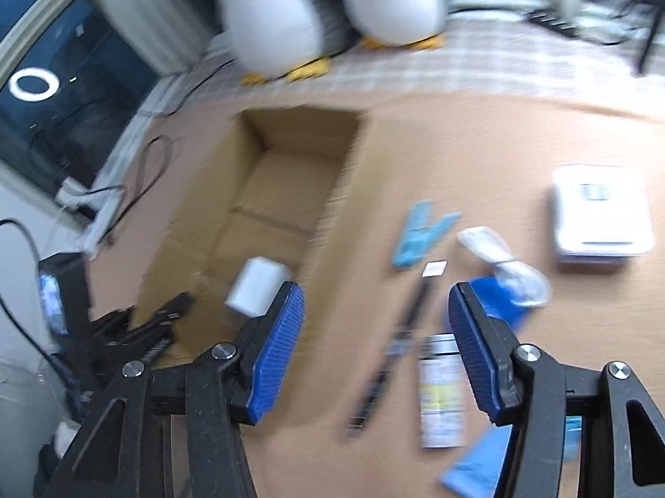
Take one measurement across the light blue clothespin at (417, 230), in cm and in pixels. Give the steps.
Actual size: about 2.8 cm
Edges: (406, 220), (433, 245)
Size in the image = sqrt((433 - 406)^2 + (245 - 220)^2) = 37 px
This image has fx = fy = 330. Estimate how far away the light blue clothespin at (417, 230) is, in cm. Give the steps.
Distance from the camera = focal length * actual size / size in the image = 330 * 2.8 / 37 = 25.0 cm
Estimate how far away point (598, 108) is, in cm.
25.1
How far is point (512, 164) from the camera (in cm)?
25.6
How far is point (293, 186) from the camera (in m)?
0.313
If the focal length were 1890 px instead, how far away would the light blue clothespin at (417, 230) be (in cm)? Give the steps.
Distance from the camera = focal length * actual size / size in the image = 1890 * 2.8 / 37 = 143.0 cm
